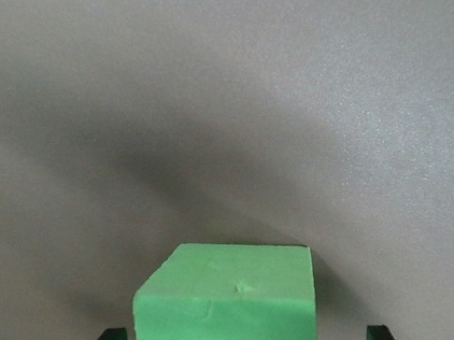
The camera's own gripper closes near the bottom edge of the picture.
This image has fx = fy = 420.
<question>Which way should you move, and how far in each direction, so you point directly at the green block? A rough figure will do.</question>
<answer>left 0 cm and up 2 cm</answer>
